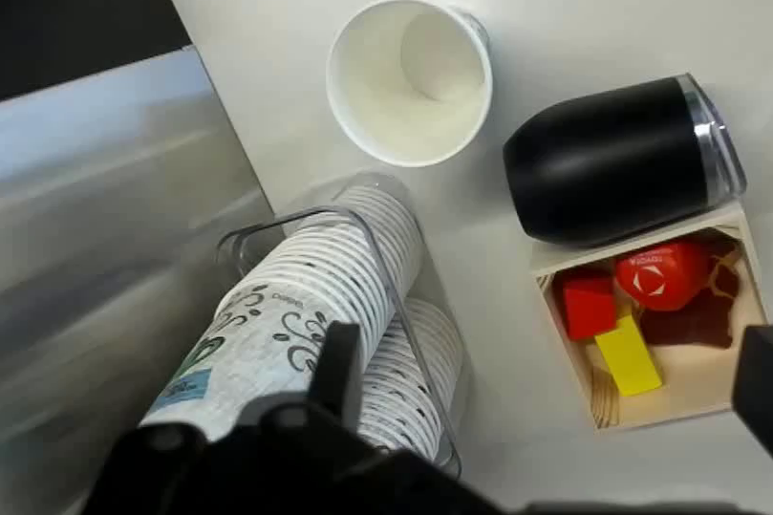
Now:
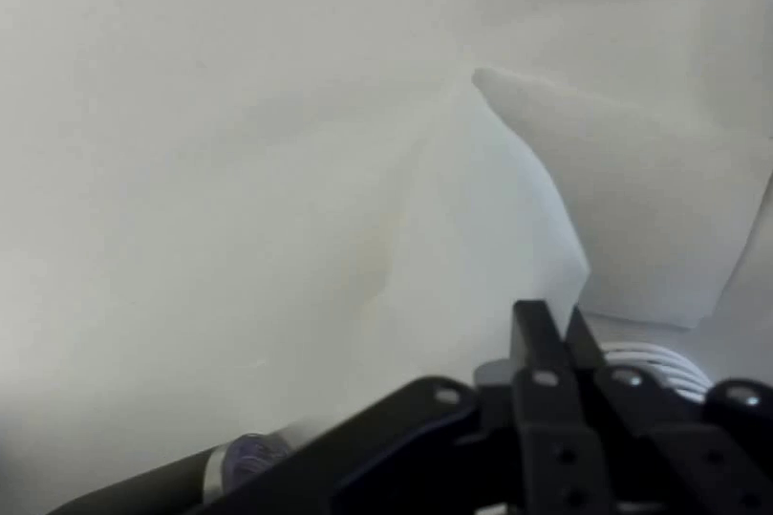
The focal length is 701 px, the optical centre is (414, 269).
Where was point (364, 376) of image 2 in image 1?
[765, 57]
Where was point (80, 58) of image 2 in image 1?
out of view
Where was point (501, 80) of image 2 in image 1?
out of view
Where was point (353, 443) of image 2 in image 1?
on the gripper
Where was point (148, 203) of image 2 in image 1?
out of view
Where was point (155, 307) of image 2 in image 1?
out of view
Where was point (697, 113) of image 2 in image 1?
out of view
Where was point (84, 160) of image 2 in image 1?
out of view
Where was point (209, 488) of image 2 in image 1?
[684, 85]
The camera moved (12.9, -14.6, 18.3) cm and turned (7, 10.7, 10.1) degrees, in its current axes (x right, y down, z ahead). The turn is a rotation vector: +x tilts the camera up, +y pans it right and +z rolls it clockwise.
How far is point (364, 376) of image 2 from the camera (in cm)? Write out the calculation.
In image 1: (765, 57)
Lens distortion: small
Without the rotation = (765, 57) rotated by (-7, -10.7, -10.1) degrees = (576, 117)
Parallax in y = 117 - 376 = -259 px
Pixels from centre = 117 - 269 = -152 px
Depth = (focal length · move down - pixels from centre · move ahead) / parallax = (701 · (-14.6) - (-152) · 18.3) / (-259) = (-10234.6 - (-2781.6)) / (-259) = -7453 / (-259) = 28.8 cm
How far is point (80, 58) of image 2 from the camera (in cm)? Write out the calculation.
In image 1: out of view, so can't triangulate
Depth by eye ≈ 24.2 cm
